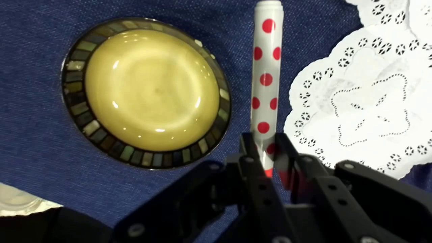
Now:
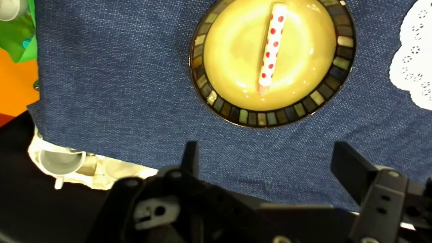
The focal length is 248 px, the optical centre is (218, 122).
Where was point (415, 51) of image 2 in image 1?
[305, 117]
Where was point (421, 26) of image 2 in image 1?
[308, 95]
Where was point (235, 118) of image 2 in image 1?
[116, 153]
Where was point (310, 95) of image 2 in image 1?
[198, 142]
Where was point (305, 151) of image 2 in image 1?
hidden
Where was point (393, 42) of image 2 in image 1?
[284, 105]
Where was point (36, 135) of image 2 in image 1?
out of view
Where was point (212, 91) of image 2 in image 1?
[94, 121]
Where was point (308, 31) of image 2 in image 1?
[197, 78]
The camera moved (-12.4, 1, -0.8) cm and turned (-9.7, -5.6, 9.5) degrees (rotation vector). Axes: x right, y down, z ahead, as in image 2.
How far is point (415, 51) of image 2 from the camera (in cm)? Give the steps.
In image 1: (305, 117)
Lens distortion: small
Corrected for the turn = (305, 117) rotated by (9.7, 5.6, -9.5) degrees = (330, 56)
Parallax in x = 330 - 415 = -85 px
Pixels from centre = 330 - 218 = 112 px
Depth = (focal length · move right - pixels from centre · move ahead) / parallax = (248 · (-12.4) - 112 · (-0.8)) / (-85) = (-3075.2 - (-89.6)) / (-85) = -2985.6 / (-85) = 35.1 cm
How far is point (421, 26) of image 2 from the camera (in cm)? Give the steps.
In image 1: (308, 95)
Lens distortion: small
Corrected for the turn = (308, 95) rotated by (9.7, 5.6, -9.5) degrees = (331, 31)
Parallax in x = 331 - 421 = -90 px
Pixels from centre = 331 - 218 = 113 px
Depth = (focal length · move right - pixels from centre · move ahead) / parallax = (248 · (-12.4) - 113 · (-0.8)) / (-90) = (-3075.2 - (-90.4)) / (-90) = -2984.8 / (-90) = 33.2 cm
